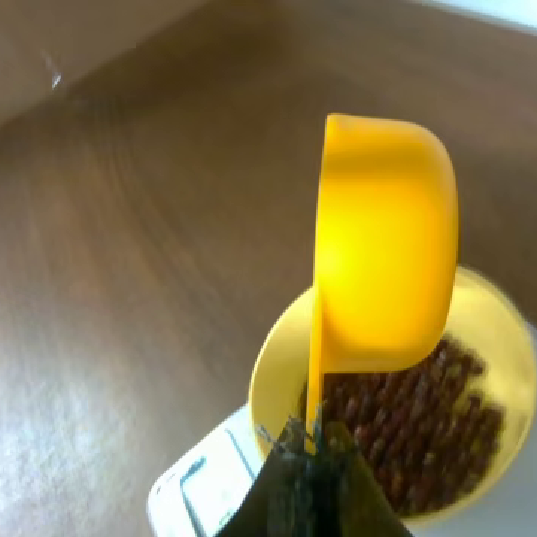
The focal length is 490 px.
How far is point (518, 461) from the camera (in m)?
0.204
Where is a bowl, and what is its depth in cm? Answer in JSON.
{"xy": [484, 321], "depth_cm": 21.7}
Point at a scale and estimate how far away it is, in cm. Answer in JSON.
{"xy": [533, 506], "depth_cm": 19.5}
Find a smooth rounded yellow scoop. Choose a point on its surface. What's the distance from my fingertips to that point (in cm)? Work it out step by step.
Where the fingertips would meet: at (321, 445), depth ≈ 9.5 cm
Smooth rounded yellow scoop: at (388, 211), depth ≈ 9.8 cm
Forward = object depth − fingertip depth = 9.8 − 9.5 = 0.3 cm
Right of the fingertips ≈ 1.4 cm
Down from the fingertips ≈ -4.6 cm
Straight-line distance = √(forward² + right² + down²) = √(0.3² + 1.4² + (-4.6)²) = 4.8 cm
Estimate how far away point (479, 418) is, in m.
0.215
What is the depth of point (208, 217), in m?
0.447
